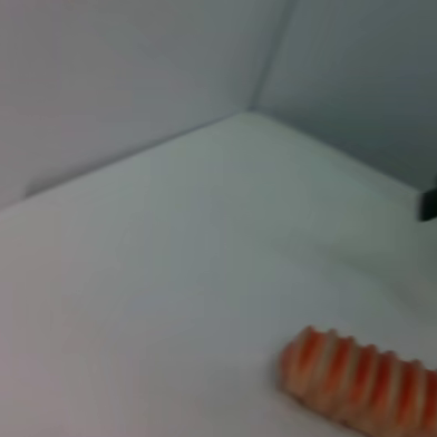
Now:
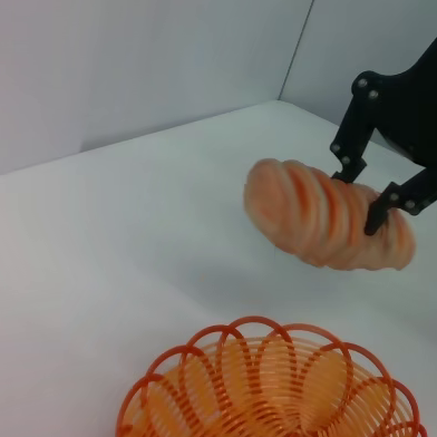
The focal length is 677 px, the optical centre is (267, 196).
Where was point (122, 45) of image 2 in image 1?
[70, 75]
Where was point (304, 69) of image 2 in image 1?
[279, 77]
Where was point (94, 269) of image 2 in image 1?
[36, 360]
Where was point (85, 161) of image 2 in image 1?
[30, 206]
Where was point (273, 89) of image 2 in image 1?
[245, 96]
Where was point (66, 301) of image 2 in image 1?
[1, 412]
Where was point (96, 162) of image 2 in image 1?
[44, 207]
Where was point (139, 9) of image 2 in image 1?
[91, 34]
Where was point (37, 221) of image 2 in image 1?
out of view
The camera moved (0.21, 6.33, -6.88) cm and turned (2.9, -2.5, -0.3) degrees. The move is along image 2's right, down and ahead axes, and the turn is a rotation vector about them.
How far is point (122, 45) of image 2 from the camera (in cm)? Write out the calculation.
In image 1: (70, 75)
Lens distortion: small
Corrected for the turn = (70, 75) rotated by (-2.9, 2.5, 0.3) degrees = (104, 110)
Disparity in y = 110 - 45 = 65 px
Pixels from centre = 110 - 196 = -86 px
Depth = (focal length * move down - pixels from centre * move ahead) / disparity = (677 * 6.33 - (-86) * (-6.88)) / 65 = (4285.41 - 591.68) / 65 = 3693.73 / 65 = 56.8 cm
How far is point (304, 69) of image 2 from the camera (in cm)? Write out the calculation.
In image 1: (279, 77)
Lens distortion: small
Corrected for the turn = (279, 77) rotated by (-2.9, 2.5, 0.3) degrees = (309, 112)
Disparity in y = 112 - 69 = 43 px
Pixels from centre = 112 - 196 = -84 px
Depth = (focal length * move down - pixels from centre * move ahead) / disparity = (677 * 6.33 - (-84) * (-6.88)) / 43 = (4285.41 - 577.92) / 43 = 3707.49 / 43 = 86.2 cm
